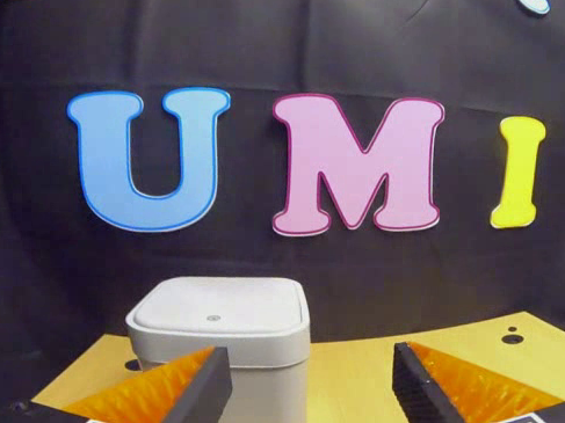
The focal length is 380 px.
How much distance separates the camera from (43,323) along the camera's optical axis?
2.490 feet

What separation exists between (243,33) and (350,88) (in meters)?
0.250

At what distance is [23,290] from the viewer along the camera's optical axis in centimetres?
73.3

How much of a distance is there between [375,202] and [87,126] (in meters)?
0.615

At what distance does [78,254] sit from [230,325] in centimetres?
55.0

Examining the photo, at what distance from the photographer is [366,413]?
0.554m

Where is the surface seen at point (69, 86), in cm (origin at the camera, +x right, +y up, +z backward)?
(-45.1, 28.0, -63.8)

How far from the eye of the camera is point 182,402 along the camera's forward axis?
10.4 centimetres

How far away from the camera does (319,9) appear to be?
640 millimetres

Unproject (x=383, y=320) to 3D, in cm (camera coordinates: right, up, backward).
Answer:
(23.2, -29.6, -81.8)

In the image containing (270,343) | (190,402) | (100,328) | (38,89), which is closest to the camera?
(190,402)

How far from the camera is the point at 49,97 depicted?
2.098ft

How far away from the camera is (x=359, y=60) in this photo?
67.1 cm

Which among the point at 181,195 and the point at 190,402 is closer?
the point at 190,402

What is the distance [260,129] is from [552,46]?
793mm

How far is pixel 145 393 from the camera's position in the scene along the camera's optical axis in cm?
10.8

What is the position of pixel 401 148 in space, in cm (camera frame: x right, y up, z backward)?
(24.1, 14.1, -70.8)

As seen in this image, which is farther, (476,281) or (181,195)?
(476,281)

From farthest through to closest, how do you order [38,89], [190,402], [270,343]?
[38,89] > [270,343] > [190,402]

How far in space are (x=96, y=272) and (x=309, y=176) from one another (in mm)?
528

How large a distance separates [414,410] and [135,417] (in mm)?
94

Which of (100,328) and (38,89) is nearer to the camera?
(38,89)

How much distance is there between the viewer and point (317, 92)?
26.88 inches
